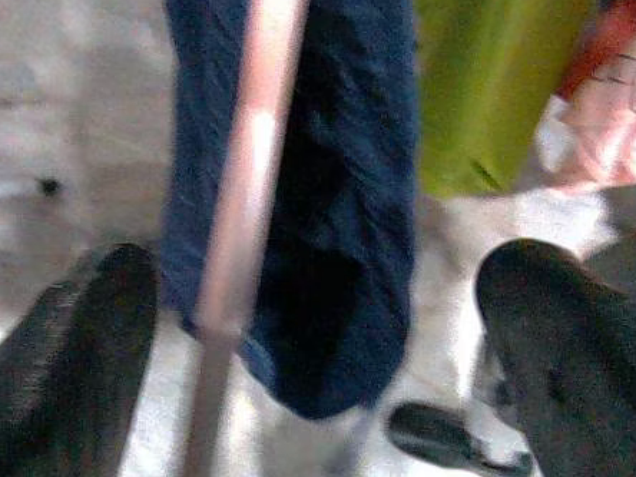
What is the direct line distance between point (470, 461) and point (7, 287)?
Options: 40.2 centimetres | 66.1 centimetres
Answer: 66.1 centimetres
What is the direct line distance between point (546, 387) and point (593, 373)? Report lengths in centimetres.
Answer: 1.1 centimetres
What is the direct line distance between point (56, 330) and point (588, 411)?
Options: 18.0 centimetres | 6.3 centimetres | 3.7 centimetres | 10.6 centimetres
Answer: 6.3 centimetres
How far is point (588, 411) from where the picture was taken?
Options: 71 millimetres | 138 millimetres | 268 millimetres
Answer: 71 millimetres
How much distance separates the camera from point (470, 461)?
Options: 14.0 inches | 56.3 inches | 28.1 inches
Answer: 28.1 inches
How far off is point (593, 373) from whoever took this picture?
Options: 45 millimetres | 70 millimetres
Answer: 70 millimetres
